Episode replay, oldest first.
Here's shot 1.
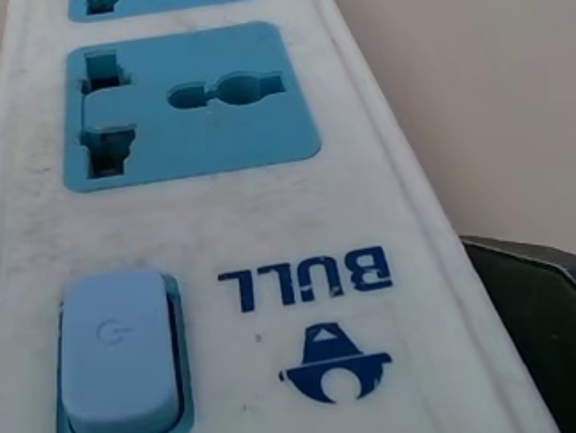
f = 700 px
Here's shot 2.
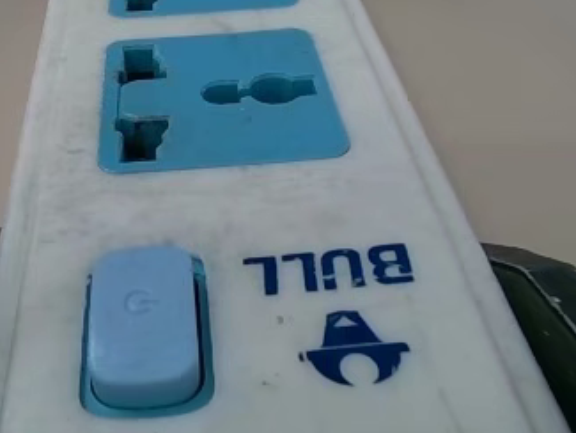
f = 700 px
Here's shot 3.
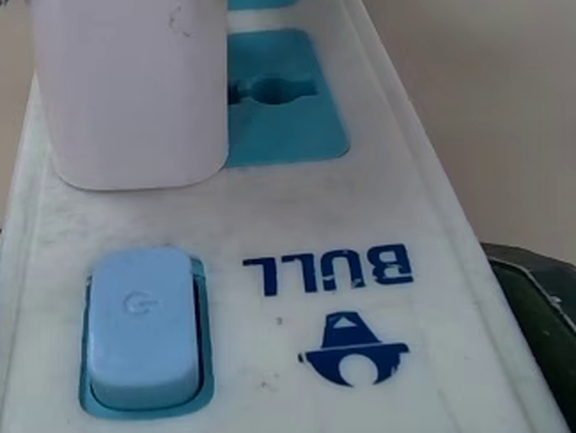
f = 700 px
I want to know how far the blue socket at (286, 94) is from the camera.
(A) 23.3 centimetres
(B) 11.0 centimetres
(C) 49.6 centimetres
(B)
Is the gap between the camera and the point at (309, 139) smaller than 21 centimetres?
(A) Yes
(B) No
(A)
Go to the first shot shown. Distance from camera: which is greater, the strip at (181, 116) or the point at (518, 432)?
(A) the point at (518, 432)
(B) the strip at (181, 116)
(B)
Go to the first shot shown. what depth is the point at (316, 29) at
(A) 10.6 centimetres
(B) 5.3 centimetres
(A)
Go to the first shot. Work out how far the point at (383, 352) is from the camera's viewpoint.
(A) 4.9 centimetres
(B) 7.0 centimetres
(B)
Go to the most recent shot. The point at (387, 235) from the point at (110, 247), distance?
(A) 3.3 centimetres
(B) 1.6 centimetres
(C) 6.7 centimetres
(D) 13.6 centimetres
(A)
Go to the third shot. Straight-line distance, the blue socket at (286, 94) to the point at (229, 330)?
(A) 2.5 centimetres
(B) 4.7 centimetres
(B)
